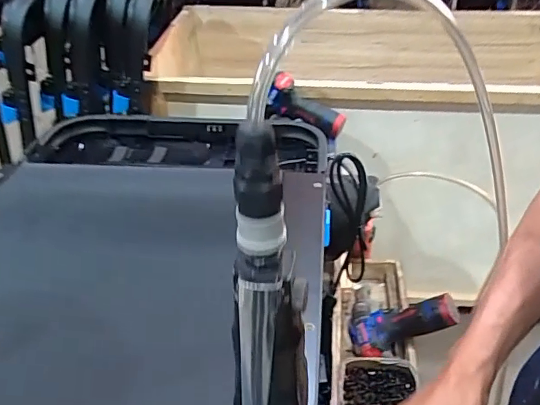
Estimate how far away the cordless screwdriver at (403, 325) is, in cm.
90.0
